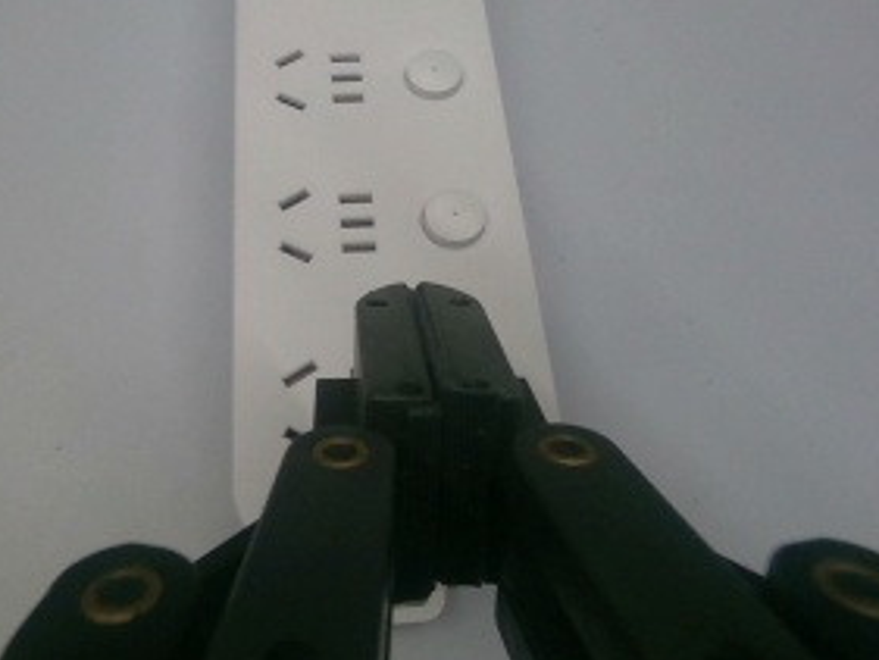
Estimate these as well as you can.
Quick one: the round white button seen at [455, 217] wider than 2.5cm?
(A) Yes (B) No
(B)
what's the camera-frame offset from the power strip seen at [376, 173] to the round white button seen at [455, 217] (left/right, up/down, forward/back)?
right 1.7cm, then down 1.1cm, then back 0.5cm
